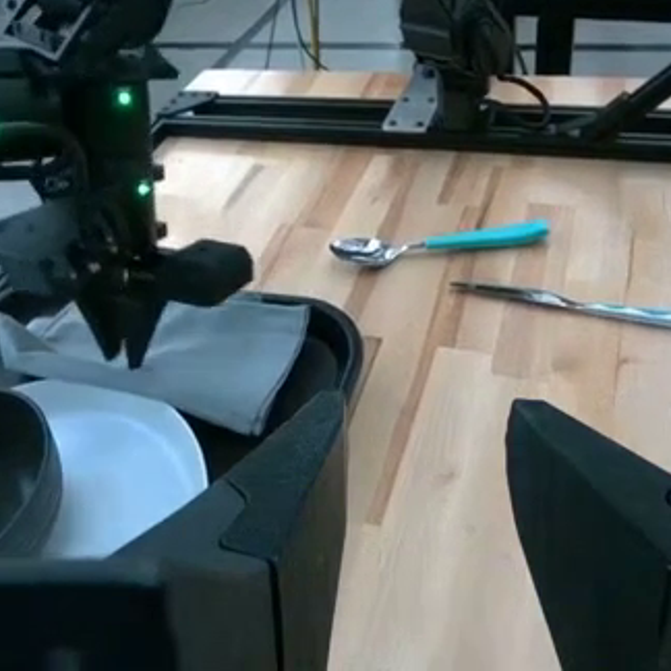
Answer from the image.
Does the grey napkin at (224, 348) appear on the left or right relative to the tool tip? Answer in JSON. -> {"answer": "left"}
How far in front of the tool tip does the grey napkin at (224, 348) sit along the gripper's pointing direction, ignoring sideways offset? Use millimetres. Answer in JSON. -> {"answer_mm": 379}
